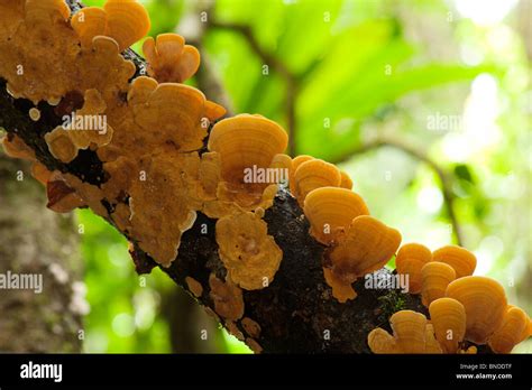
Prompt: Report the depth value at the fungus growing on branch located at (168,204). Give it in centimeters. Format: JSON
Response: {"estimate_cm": 39.6}

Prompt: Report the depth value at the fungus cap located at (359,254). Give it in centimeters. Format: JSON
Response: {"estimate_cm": 38.0}

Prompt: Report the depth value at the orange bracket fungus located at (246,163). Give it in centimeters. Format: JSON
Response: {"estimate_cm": 38.6}

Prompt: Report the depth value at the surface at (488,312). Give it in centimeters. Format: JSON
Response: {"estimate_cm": 37.7}

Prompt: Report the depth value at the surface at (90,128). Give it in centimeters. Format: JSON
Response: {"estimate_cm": 39.4}

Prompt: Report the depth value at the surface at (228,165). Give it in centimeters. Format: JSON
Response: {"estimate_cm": 38.9}

